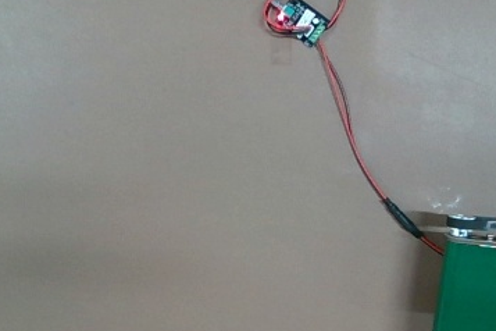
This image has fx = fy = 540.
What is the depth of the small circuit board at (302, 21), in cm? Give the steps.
Actual span ≈ 5.2 cm
Endpoints: (281, 5), (320, 34)
Span in pixels = sqrt((320 - 281)^2 + (34 - 5)^2) = 49 px
Depth = focal length * actual span / span in pixels = 540 * 5.2 / 49 = 57.3 cm
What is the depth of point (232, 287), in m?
0.619
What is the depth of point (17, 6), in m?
0.579
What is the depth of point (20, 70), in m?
0.587
